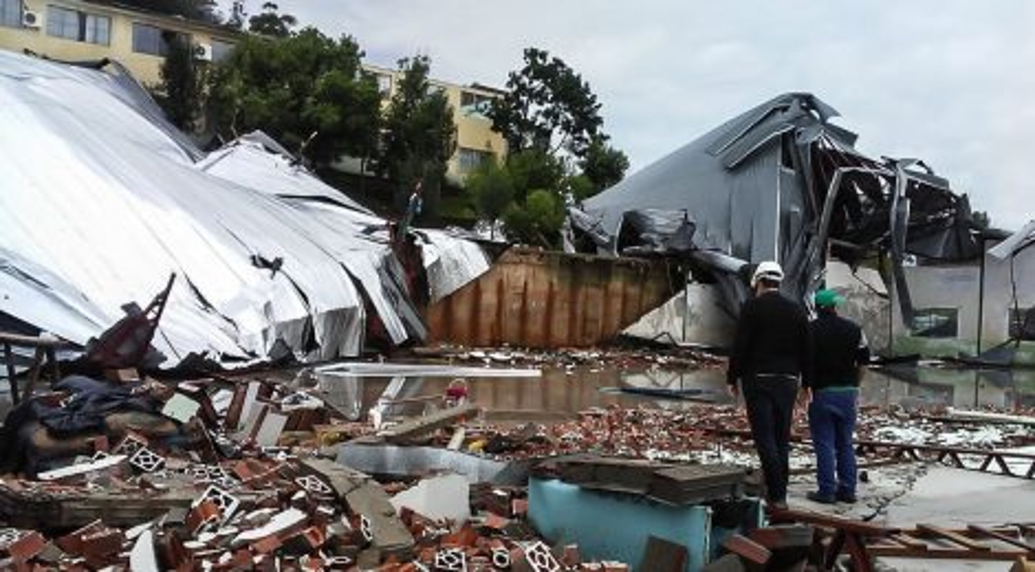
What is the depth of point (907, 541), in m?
5.60
